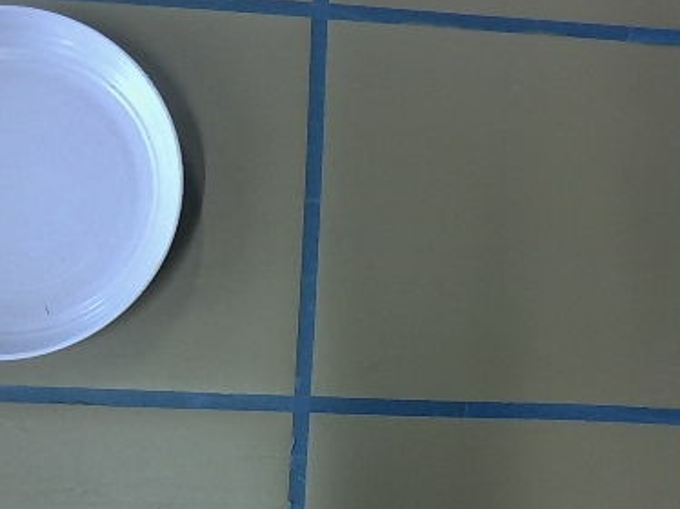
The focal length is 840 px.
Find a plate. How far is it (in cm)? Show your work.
Position in the image: (4, 155)
Edge pixels: (3, 6), (3, 359)
Apparent span = 359 - 6 = 353 px
True span ≈ 19.7 cm
Distance from the camera = focal length × true span / apparent span = 840 × 19.7 / 353 = 46.9 cm
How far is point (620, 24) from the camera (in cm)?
52.4
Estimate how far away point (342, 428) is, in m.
0.50
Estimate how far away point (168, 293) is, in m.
0.49
